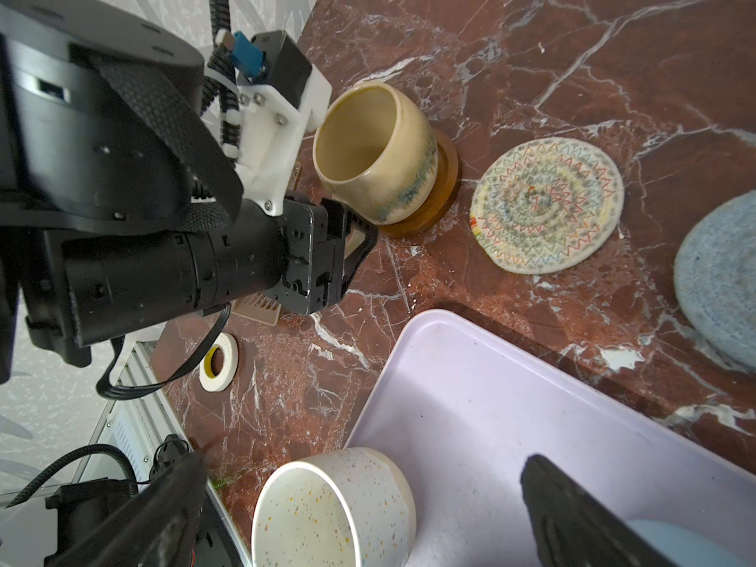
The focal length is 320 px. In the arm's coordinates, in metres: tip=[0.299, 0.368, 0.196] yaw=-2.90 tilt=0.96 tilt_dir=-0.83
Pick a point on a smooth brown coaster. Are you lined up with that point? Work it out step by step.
Smooth brown coaster: at (444, 187)
Where the gripper would land, going straight down: (494, 428)
Offset right in the image: about -0.012 m
Offset up in the image: about 0.189 m
Image right, in the arm's axes = (cos(yaw), sin(yaw)) = (cos(-2.90), sin(-2.90)) = (-0.971, -0.239)
Image up, in the arm's axes = (-sin(yaw), cos(yaw)) = (0.239, -0.971)
Move = offset right * image right + offset up * image up = -0.012 * (-0.971, -0.239) + 0.189 * (0.239, -0.971) = (0.057, -0.181) m
New position = tip + move = (0.299, 0.368) + (0.057, -0.181) = (0.356, 0.187) m
Distance to move = sqrt(0.057^2 + (-0.181)^2) = 0.190 m
Lined up (within 0.02 m)? 0.190 >= 0.02, so no
